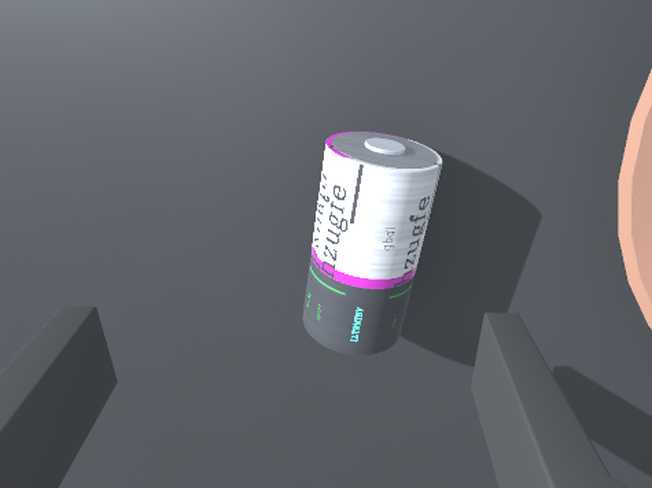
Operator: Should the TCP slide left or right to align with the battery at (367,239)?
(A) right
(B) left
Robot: A
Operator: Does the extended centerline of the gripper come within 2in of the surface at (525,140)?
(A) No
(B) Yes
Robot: A
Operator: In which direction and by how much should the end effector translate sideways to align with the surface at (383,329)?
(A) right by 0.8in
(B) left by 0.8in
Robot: A
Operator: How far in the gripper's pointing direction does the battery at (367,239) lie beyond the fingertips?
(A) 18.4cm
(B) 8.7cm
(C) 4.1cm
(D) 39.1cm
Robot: C
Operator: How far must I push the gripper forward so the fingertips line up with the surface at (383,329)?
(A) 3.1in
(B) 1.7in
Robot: B
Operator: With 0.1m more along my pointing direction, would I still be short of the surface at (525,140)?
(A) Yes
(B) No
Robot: B
